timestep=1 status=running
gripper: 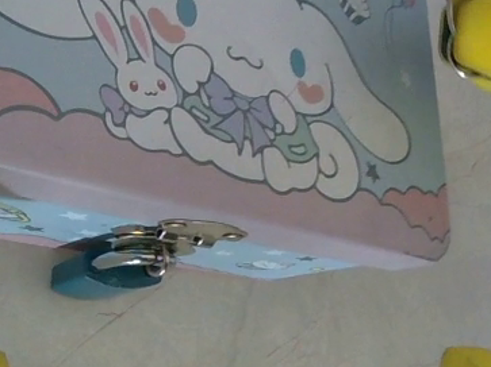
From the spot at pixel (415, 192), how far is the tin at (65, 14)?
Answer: roughly 11 centimeters
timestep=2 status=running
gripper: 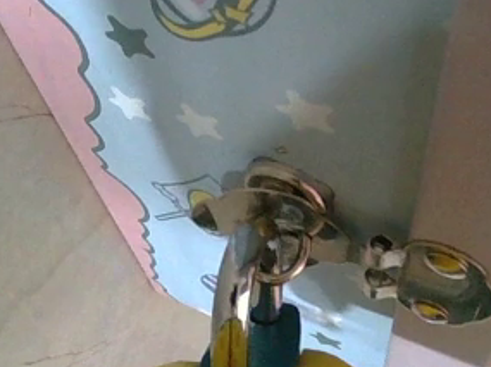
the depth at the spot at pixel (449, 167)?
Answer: It's 7 centimeters away.
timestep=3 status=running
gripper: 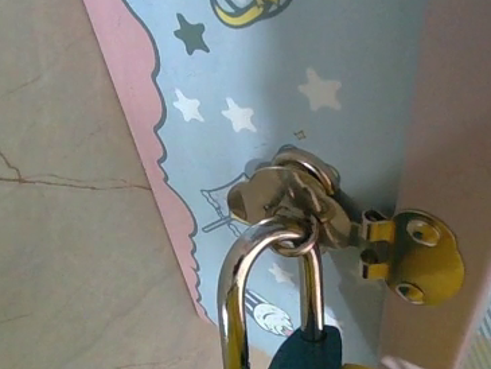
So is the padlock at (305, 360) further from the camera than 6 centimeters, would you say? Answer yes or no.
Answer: yes
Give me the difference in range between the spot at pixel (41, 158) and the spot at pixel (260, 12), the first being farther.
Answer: 2 centimeters.
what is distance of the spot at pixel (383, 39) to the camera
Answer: Looks like 6 centimeters.
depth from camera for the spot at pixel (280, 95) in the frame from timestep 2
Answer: Roughly 7 centimeters.
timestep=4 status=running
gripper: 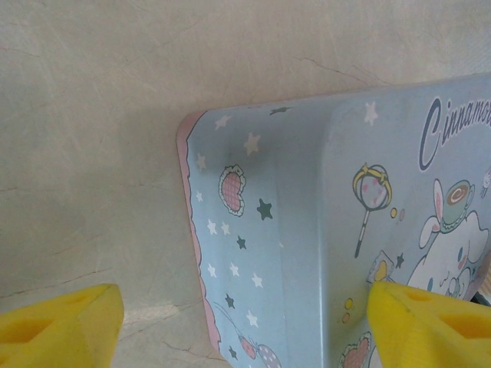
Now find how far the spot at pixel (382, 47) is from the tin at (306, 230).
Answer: Roughly 19 centimeters in a straight line.
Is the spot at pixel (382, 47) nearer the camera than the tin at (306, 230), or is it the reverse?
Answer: The tin at (306, 230) is nearer.
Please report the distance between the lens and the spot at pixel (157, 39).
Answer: Maybe 11 centimeters.
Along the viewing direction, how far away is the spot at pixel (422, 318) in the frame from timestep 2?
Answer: I'd say 9 centimeters.
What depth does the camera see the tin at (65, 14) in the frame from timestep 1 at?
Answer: 10 centimeters from the camera.
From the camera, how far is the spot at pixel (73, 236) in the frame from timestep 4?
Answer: 11 centimeters from the camera.
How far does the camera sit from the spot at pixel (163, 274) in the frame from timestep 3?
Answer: It's roughly 14 centimeters from the lens.
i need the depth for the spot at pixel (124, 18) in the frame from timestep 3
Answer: I'd estimate 9 centimeters.
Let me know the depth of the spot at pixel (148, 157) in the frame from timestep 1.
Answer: It's about 10 centimeters away.
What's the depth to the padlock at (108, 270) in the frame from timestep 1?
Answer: The padlock at (108, 270) in the frame from timestep 1 sits about 14 centimeters away.
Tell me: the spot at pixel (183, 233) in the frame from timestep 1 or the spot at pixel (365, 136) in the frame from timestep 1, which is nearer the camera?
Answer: The spot at pixel (183, 233) in the frame from timestep 1 is closest.
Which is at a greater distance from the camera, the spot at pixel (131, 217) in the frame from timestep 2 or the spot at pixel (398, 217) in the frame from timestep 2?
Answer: That would be the spot at pixel (131, 217) in the frame from timestep 2.
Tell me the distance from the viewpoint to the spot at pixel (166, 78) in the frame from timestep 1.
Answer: About 11 centimeters from the camera.
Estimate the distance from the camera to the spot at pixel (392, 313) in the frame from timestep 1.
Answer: It's 26 centimeters away.
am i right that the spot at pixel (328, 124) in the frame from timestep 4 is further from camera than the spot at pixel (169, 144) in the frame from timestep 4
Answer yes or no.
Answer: no
